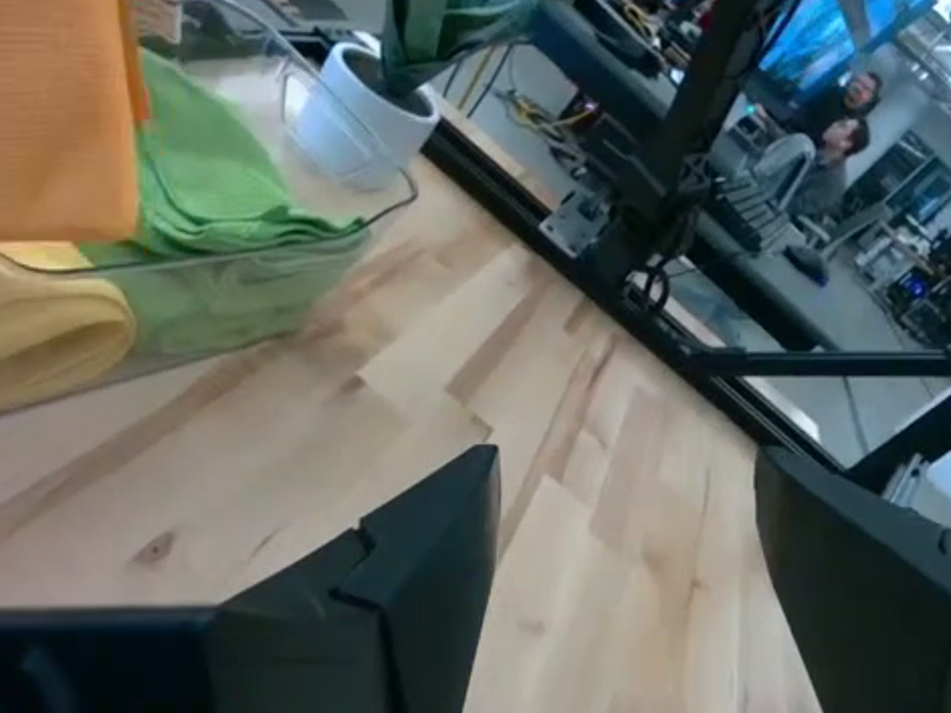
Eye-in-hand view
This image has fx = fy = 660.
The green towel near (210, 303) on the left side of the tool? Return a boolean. True
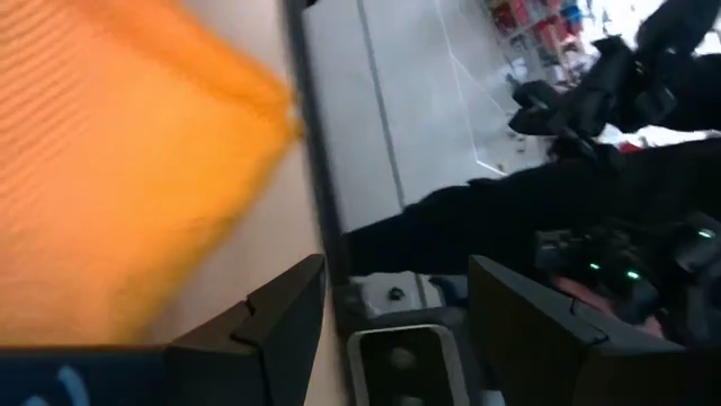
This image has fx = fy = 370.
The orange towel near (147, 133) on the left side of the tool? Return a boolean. True
